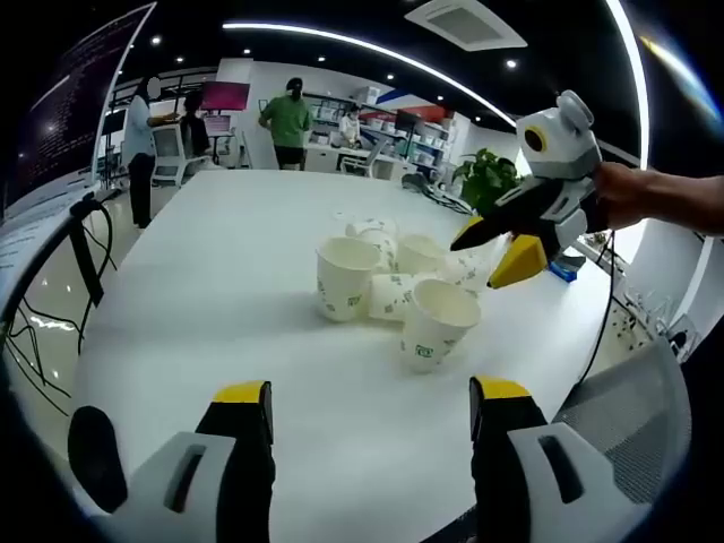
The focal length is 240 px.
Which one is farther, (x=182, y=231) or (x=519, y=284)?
(x=519, y=284)

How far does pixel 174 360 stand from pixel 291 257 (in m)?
0.250

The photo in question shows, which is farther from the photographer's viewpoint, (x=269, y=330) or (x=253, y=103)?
(x=253, y=103)

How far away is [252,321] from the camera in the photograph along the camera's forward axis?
0.821 feet

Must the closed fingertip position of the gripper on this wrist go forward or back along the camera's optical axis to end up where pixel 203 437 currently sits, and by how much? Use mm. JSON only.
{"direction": "back", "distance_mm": 73}

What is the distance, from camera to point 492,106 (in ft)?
11.840

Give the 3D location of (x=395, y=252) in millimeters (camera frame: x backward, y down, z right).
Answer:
(-344, -29, 39)

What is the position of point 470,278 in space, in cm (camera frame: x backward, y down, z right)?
(-37.2, 0.9, 16.8)

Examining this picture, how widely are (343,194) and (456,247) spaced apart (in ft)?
2.162

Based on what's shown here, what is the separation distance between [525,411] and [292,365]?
20.5cm

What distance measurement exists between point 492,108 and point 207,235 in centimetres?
552.7

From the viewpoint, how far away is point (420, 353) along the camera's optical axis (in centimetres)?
22.1

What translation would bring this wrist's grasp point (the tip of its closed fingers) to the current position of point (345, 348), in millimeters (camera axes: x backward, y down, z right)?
(-127, 32, -22)

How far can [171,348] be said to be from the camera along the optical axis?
0.182 m

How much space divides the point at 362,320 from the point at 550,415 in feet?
0.927

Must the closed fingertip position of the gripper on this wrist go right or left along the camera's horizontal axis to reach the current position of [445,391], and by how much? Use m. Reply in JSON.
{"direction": "right", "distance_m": 0.084}

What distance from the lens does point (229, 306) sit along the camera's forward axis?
0.260 m

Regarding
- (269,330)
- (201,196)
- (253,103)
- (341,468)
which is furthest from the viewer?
(253,103)

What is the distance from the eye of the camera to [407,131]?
3623 mm

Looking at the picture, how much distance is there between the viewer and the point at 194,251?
33.5cm

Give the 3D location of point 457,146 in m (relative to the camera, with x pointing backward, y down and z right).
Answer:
(-4.865, -3.008, 2.130)

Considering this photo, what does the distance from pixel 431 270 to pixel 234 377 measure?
259 mm

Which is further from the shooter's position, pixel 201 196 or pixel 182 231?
pixel 201 196

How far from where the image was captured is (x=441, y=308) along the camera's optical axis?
254 mm

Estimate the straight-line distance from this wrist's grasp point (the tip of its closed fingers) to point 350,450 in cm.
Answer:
9.8

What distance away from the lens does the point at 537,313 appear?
0.398 m

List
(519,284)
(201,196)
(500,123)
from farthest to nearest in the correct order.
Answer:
(500,123) → (201,196) → (519,284)
